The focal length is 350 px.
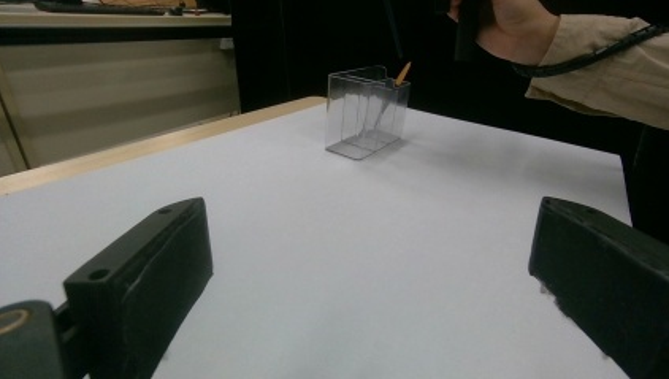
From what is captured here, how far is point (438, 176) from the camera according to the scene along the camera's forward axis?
423 mm

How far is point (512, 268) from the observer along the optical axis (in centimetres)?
28.0

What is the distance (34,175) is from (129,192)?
15.9cm

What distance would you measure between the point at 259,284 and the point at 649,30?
17.37 inches

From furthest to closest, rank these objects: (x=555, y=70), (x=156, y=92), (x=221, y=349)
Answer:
(x=156, y=92), (x=555, y=70), (x=221, y=349)

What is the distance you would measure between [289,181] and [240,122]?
267 mm

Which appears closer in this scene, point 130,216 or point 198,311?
point 198,311

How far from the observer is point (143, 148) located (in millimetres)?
489

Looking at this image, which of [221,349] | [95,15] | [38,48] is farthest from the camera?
[95,15]

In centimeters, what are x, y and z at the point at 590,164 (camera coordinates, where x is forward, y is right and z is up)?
(49.4, 37.1, 3.7)

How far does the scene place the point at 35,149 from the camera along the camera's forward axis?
123.3 centimetres

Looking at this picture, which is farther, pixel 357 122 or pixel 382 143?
pixel 382 143

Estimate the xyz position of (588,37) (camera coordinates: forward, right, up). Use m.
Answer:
(0.358, 0.268, 0.160)

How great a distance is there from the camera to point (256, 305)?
228 mm

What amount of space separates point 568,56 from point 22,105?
1.537 m

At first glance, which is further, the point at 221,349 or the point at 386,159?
the point at 386,159

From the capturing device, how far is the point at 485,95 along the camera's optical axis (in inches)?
37.00

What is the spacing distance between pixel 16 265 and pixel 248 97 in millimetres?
1386

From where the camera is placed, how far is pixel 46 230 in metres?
0.279

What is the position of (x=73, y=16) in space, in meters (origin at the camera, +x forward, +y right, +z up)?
(1.195, -0.911, 0.604)

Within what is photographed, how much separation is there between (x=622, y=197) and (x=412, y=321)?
35.6 centimetres

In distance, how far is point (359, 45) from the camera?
123.4cm

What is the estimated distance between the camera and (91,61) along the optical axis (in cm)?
128.4
